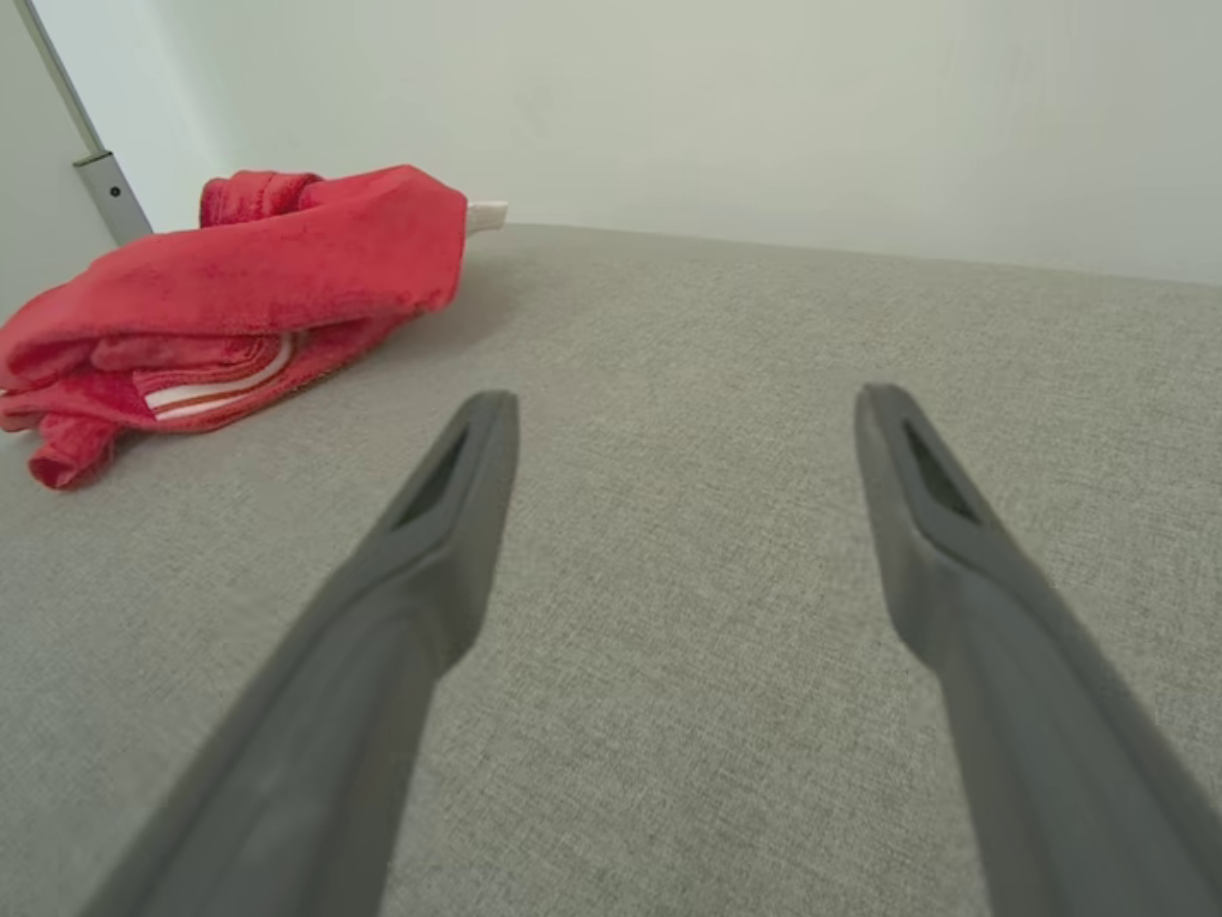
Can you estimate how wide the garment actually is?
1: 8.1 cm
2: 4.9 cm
1
